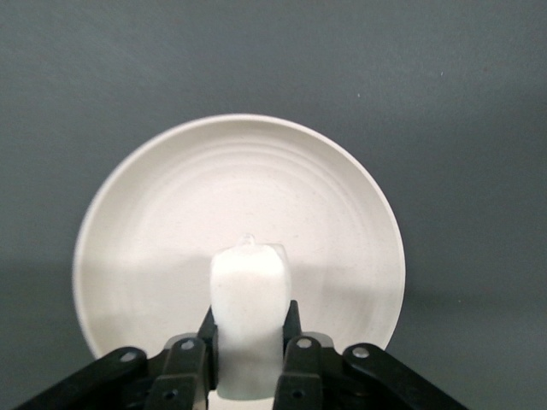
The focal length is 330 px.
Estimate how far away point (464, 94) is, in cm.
22.6
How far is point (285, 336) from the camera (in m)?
0.127
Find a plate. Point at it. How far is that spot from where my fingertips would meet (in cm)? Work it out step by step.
Where the fingertips would meet: pixel (255, 333), depth ≈ 16.4 cm
Plate: pixel (217, 178), depth ≈ 21.3 cm
Ahead = object depth − fingertip depth = 21.3 − 16.4 = 4.9 cm
Right of the fingertips ≈ -2.7 cm
Down from the fingertips ≈ -8.1 cm
Total distance = √(ahead² + right² + down²) = √(4.9² + (-2.7)² + (-8.1)²) = 9.8 cm
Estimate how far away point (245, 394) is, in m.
0.130
